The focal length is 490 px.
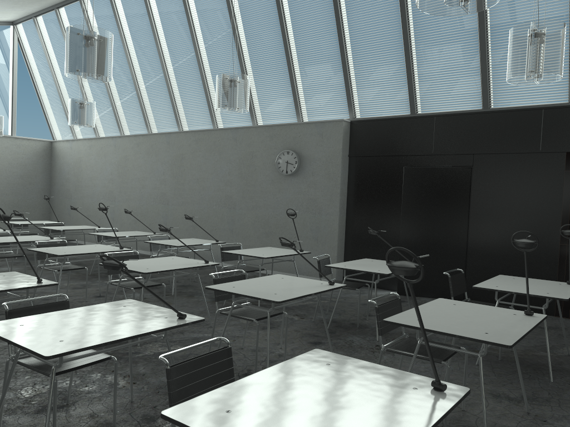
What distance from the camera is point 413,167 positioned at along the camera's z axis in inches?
268

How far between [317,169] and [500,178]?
2.68 m

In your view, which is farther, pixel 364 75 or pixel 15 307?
pixel 364 75

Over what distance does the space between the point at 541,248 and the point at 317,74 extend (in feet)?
13.4

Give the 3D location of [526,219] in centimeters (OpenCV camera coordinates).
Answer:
(300, 7, 613)

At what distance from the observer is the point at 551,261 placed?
5.97 metres

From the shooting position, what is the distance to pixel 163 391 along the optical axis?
336 centimetres

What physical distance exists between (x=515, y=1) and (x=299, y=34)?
3.10 metres

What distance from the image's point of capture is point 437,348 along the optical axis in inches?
125

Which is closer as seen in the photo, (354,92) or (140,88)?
(354,92)

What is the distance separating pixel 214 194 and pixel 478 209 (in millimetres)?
4669

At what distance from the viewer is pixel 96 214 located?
37.6ft

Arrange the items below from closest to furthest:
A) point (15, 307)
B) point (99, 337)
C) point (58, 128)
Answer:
point (99, 337), point (15, 307), point (58, 128)

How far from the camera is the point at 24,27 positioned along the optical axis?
12.0 meters

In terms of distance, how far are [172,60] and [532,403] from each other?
8369 mm

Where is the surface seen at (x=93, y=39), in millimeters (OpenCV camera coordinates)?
(-1497, -1358, 3854)

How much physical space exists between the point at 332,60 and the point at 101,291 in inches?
185

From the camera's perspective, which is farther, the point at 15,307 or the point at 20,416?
the point at 15,307

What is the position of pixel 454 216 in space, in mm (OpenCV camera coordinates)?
(2292, 34, 6676)

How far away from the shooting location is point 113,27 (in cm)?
1012

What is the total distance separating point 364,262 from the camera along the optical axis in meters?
5.34

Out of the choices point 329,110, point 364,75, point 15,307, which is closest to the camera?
point 15,307

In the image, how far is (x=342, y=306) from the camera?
20.1 ft
